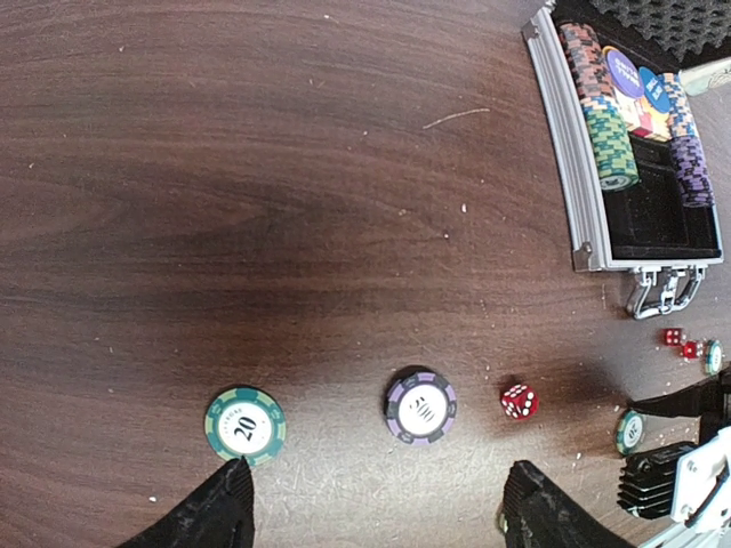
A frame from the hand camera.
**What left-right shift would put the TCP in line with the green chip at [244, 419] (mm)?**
65 to the left

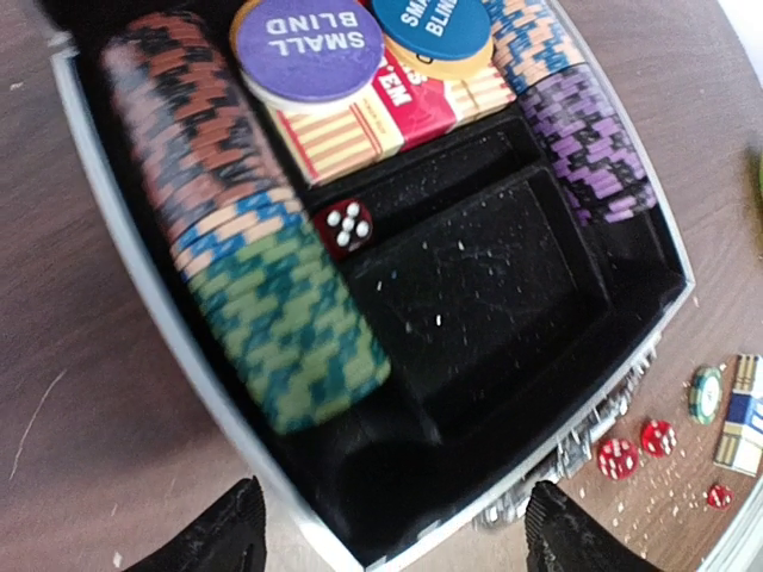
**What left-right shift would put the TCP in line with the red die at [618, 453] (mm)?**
115 to the right

